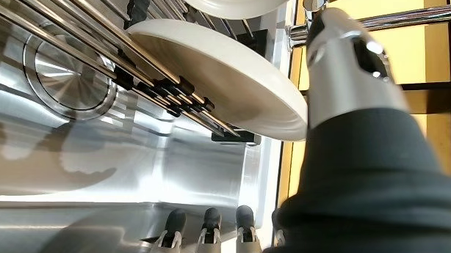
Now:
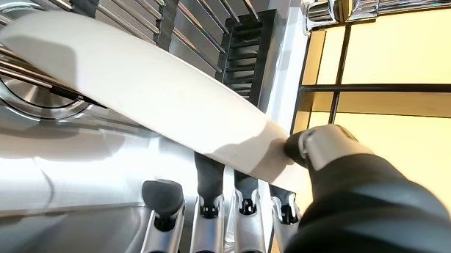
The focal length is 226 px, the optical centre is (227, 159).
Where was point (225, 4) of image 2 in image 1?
[227, 24]
